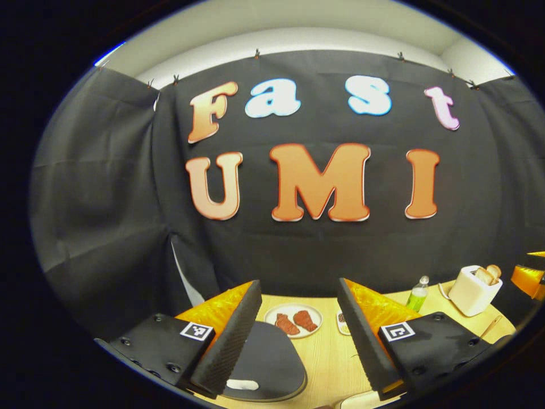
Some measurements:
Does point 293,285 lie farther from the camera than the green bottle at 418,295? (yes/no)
Yes.

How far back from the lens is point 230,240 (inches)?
31.9 inches.

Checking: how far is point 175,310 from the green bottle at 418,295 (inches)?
52.6 inches.

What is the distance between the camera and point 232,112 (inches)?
28.8 inches.

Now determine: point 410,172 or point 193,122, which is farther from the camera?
Point 193,122.

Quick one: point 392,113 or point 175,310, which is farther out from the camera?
Point 175,310.

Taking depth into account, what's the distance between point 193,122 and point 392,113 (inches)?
36.7 inches.

